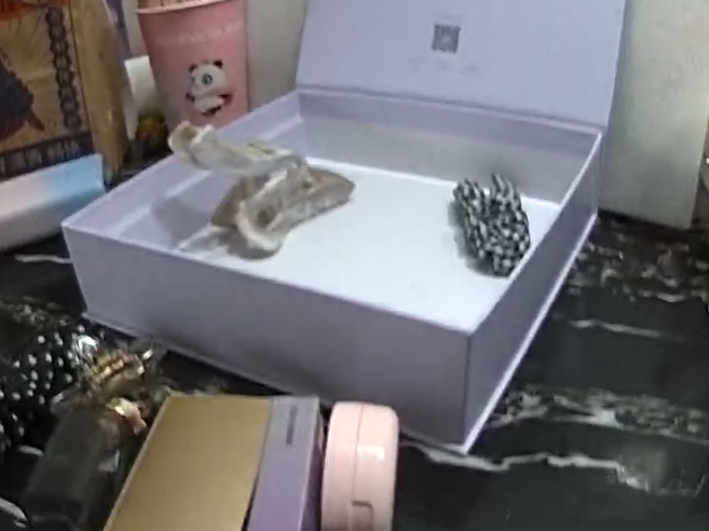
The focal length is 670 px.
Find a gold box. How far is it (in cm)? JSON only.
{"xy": [186, 530], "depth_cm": 19.1}
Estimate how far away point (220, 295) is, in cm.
27.6
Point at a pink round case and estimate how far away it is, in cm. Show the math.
Location: (362, 477)
Opposite edges: (321, 477), (395, 482)
Apparent size = √((395 − 321)² + (482 − 477)²) = 74 px
Physical size ≈ 2.2 cm
Depth = focal length × physical size / apparent size = 670 × 2.2 / 74 = 19.9 cm
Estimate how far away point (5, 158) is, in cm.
44.9
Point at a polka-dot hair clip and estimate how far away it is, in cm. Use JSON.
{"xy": [16, 402], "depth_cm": 26.2}
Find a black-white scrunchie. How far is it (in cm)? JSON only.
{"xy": [490, 223], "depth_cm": 34.7}
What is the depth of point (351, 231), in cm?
39.4
